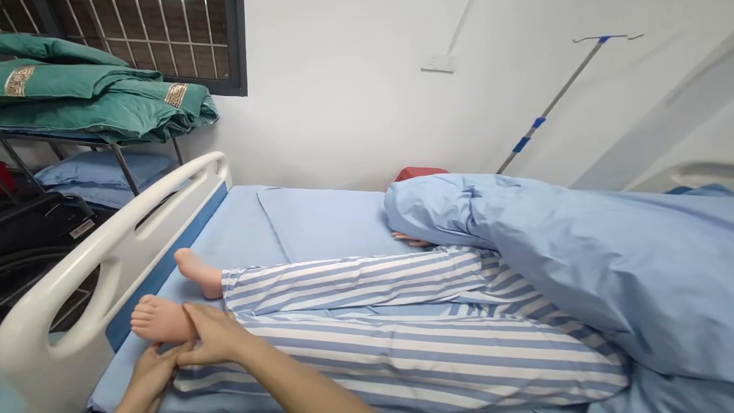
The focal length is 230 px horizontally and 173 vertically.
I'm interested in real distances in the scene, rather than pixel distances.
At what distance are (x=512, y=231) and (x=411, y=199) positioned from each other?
28.1cm

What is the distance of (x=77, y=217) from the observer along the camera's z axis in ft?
3.184

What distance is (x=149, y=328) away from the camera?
0.314 metres

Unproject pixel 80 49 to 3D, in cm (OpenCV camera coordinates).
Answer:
(-105.5, -78.7, 55.3)

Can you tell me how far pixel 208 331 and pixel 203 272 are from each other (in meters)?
0.176

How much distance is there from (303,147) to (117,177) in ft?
3.324

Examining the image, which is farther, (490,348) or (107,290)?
(490,348)

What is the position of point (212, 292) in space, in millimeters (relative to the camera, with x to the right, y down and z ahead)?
(-343, 259, 475)

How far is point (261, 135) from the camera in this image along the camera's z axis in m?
1.210

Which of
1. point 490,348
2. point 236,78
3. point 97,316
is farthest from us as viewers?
point 236,78

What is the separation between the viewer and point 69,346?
0.254 m

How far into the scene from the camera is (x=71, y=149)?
1.023 meters

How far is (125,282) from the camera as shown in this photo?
1.159 feet

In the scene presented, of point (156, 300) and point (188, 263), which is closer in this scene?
point (156, 300)

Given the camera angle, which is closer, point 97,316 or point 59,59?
point 97,316

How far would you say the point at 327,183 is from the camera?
151.8 cm

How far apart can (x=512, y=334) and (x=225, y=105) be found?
1558mm

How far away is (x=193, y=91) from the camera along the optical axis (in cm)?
82.1

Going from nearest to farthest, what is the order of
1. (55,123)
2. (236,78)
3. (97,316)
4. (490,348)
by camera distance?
(97,316)
(490,348)
(55,123)
(236,78)

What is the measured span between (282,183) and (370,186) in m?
0.594

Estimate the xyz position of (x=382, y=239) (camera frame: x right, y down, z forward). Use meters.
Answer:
(0.041, 0.145, 0.854)

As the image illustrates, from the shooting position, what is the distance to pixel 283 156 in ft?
4.333

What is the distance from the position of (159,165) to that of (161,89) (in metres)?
0.587
